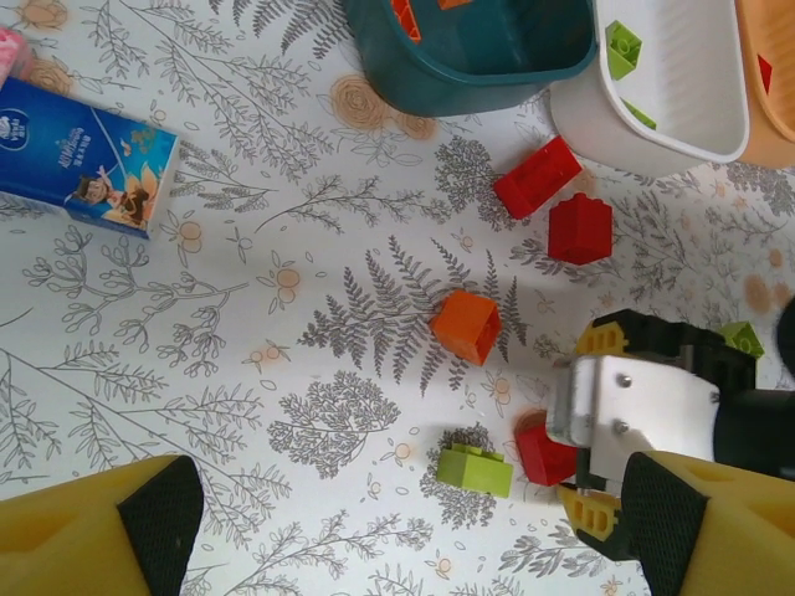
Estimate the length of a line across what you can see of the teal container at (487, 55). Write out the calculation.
Actual size ≈ 15.2 cm
Edges: (362, 58), (593, 58)
Size in the image = 593 - 362 = 231 px
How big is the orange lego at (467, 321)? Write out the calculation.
Actual size ≈ 3.8 cm
Edges: (453, 352), (480, 297)
Size in the image = √((480 - 453)² + (352 - 297)²) = 61 px
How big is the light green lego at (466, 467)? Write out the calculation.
Actual size ≈ 4.1 cm
Edges: (440, 461), (510, 477)
Size in the image = √((510 - 440)² + (477 - 461)²) = 72 px
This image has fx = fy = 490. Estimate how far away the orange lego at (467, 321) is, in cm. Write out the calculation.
Depth = focal length · actual size / size in the image = 490 · 3.8 / 61 = 30.5 cm
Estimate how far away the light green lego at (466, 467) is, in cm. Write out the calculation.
Depth = focal length · actual size / size in the image = 490 · 4.1 / 72 = 27.9 cm
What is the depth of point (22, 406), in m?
0.219
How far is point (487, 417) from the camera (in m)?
0.314
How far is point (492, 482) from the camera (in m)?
0.272
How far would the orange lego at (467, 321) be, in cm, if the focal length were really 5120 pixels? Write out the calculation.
Depth = focal length · actual size / size in the image = 5120 · 3.8 / 61 = 319.0 cm
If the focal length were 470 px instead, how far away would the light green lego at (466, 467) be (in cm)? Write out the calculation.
Depth = focal length · actual size / size in the image = 470 · 4.1 / 72 = 26.8 cm
